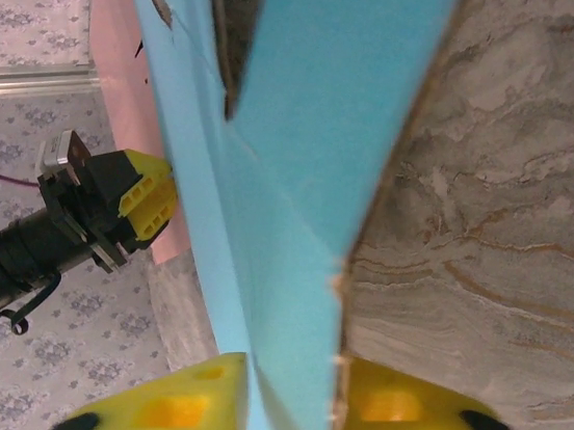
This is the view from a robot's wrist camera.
The spot at pixel [173, 156] is it farther from camera than the spot at pixel [251, 31]?
A: Yes
B: No
Answer:
A
Please determine how far apart the spot at pixel [417, 396] and the spot at pixel [369, 368] are. Give it in millimeters.
Answer:
12 mm.
Using depth, how far is the spot at pixel [173, 156] from the spot at pixel [251, 31]?
A: 120 mm
B: 79 mm
C: 182 mm
D: 276 mm
Answer:
C
Taking 130 mm as the threshold, is the spot at pixel [369, 368] beyond it from the camera?
A: Yes
B: No
Answer:
B
Compare the spot at pixel [563, 135] with the spot at pixel [395, 348]: which one is closer to the camera?
A: the spot at pixel [395, 348]
B: the spot at pixel [563, 135]
Answer:
B
Quick one: depth of the spot at pixel [557, 8]?
A: 94 mm
B: 169 mm
C: 52 mm
Answer:
A
Is the spot at pixel [417, 396] more than 100 mm from where the picture was taken?
A: Yes
B: No
Answer:
B
